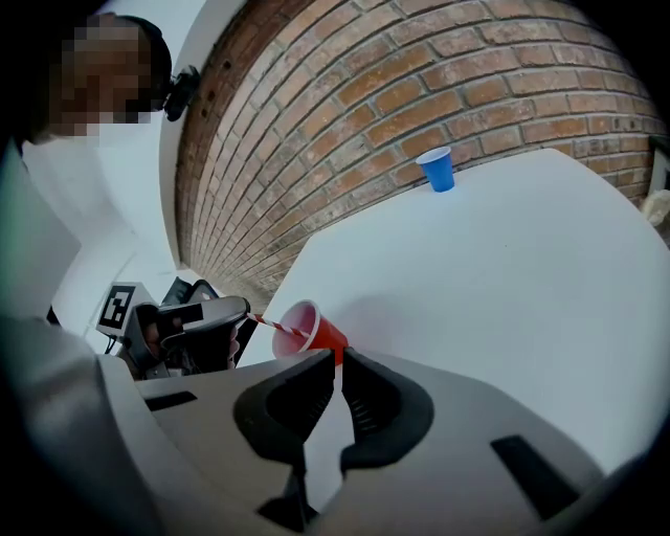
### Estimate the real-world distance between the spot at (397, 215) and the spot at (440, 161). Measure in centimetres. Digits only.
14.7

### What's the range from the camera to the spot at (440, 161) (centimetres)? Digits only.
23.6

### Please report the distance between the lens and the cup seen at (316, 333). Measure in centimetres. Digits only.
16.1

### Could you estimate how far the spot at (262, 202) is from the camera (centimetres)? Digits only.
58.9

